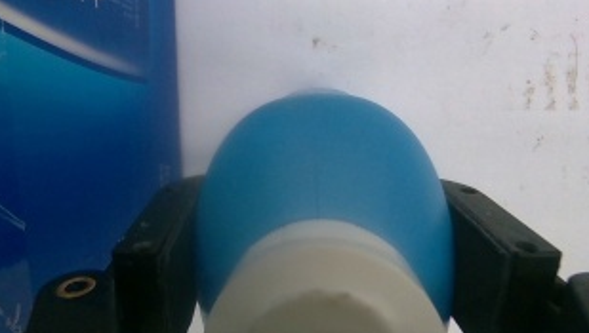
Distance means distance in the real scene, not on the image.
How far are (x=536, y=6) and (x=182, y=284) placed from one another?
0.742ft

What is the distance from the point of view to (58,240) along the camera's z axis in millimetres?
115

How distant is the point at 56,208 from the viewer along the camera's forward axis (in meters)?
0.120

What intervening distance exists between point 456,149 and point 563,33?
0.078 meters

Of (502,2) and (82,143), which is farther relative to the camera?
(502,2)

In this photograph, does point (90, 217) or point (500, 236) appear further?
point (90, 217)

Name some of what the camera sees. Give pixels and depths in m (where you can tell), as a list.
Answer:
- blue rounded bottle [324,179]
- cardboard box [42,141]: 0.115 m

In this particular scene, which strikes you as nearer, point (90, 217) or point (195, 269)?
point (195, 269)

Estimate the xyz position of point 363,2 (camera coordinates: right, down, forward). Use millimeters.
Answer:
(35, -84, 216)

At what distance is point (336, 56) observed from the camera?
22.0cm

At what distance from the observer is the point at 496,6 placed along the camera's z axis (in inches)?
8.55

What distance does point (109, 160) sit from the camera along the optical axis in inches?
5.99

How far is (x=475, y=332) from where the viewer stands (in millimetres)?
82

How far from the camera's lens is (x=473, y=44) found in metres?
0.220

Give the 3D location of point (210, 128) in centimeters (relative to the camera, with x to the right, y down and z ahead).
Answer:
(-4.6, -2.1, 22.7)

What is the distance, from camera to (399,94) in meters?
0.224

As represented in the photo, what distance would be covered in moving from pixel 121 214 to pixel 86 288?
0.321 feet

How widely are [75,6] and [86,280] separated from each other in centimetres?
9.9
